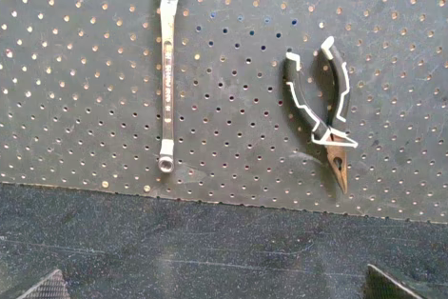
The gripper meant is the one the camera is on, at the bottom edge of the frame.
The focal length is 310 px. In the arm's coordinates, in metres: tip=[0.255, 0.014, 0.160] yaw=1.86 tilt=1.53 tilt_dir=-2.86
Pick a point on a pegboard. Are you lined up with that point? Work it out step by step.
Pegboard: at (37, 70)
Spot straight below the gripper: below the image
Gap right in the image ≈ -0.196 m
Gap up in the image ≈ 0.257 m
Image right, in the arm's axes = (cos(yaw), sin(yaw)) = (cos(1.86), sin(1.86)) = (-0.285, 0.958)
Image up, in the arm's axes = (-sin(yaw), cos(yaw)) = (-0.958, -0.285)
Move = gap right · image right + gap up · image up = -0.196 · (-0.285, 0.958) + 0.257 · (-0.958, -0.285) = (-0.190, -0.261) m
Target = tip + move = (0.255, 0.014) + (-0.190, -0.261) = (0.065, -0.247) m
Length of the move = √((-0.190)² + (-0.261)²) = 0.323 m
Lined up (within 0.02 m)? 0.323 ≥ 0.02, so no
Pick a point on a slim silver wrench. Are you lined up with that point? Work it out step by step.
Slim silver wrench: at (166, 48)
Spot straight below the gripper: below the image
Gap right in the image ≈ -0.057 m
Gap up in the image ≈ 0.250 m
Image right, in the arm's axes = (cos(yaw), sin(yaw)) = (cos(1.86), sin(1.86)) = (-0.285, 0.958)
Image up, in the arm's axes = (-sin(yaw), cos(yaw)) = (-0.958, -0.285)
Move = gap right · image right + gap up · image up = -0.057 · (-0.285, 0.958) + 0.250 · (-0.958, -0.285) = (-0.223, -0.126) m
Target = tip + move = (0.255, 0.014) + (-0.223, -0.126) = (0.032, -0.112) m
Length of the move = √((-0.223)² + (-0.126)²) = 0.256 m
Lined up (within 0.02 m)? 0.256 ≥ 0.02, so no
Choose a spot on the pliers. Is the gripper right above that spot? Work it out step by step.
Pliers: at (329, 136)
Spot straight below the gripper: below the image
Gap right in the image ≈ 0.117 m
Gap up in the image ≈ 0.238 m
Image right, in the arm's axes = (cos(yaw), sin(yaw)) = (cos(1.86), sin(1.86)) = (-0.285, 0.958)
Image up, in the arm's axes = (-sin(yaw), cos(yaw)) = (-0.958, -0.285)
Move = gap right · image right + gap up · image up = 0.117 · (-0.285, 0.958) + 0.238 · (-0.958, -0.285) = (-0.261, 0.044) m
Target = tip + move = (0.255, 0.014) + (-0.261, 0.044) = (-0.006, 0.058) m
Length of the move = √((-0.261)² + 0.044²) = 0.265 m
Lined up (within 0.02 m)? 0.265 ≥ 0.02, so no
